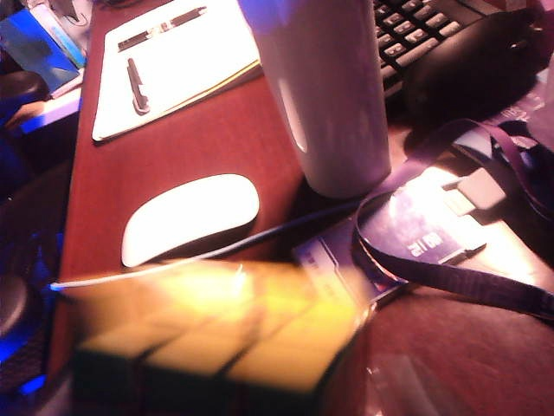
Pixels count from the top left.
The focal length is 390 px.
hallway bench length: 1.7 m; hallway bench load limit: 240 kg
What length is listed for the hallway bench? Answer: 1.7 m
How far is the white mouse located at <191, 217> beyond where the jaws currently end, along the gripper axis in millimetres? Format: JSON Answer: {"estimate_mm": 188}
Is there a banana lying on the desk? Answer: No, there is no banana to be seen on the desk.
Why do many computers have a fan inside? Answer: The fan moves air over hot parts to keep them from overheating.
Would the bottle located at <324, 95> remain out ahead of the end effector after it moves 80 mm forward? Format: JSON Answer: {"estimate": true}
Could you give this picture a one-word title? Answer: Workspace
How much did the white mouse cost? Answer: Can't tell from the photo.
